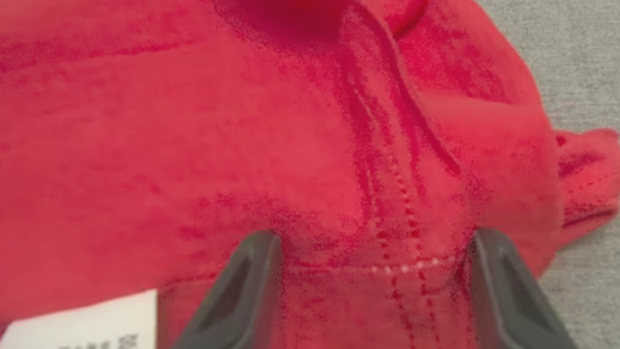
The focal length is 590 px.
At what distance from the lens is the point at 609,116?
16.3cm

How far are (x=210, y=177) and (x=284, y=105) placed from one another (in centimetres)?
2.2

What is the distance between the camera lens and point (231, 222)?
0.115 m

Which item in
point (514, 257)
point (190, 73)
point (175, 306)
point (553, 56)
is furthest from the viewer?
point (553, 56)

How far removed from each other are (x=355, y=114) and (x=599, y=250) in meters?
0.069

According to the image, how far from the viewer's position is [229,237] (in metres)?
0.115

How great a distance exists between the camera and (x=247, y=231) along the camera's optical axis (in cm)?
11.4

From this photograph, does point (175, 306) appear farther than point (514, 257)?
Yes

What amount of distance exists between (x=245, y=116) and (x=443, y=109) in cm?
4.2

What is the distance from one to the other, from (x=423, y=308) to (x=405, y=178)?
24 mm

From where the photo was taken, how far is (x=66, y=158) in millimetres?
132

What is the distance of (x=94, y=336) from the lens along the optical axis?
0.360ft

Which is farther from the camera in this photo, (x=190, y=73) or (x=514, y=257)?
(x=190, y=73)

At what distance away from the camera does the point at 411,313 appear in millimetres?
107

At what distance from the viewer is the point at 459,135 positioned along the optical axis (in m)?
0.112

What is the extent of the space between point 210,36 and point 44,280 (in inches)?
2.55

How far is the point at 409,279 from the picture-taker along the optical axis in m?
0.104

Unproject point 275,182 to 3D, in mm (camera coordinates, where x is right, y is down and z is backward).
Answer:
(-7, 2, -116)

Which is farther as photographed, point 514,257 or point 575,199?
point 575,199

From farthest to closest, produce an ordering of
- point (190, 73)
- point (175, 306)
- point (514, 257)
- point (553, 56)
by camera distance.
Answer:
point (553, 56) > point (190, 73) > point (175, 306) > point (514, 257)

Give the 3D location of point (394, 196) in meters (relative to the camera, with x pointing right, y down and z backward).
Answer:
(0.015, 0.004, -0.106)

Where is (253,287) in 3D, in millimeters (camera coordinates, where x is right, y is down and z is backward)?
(-9, 18, -92)

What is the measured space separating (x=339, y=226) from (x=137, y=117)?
55mm
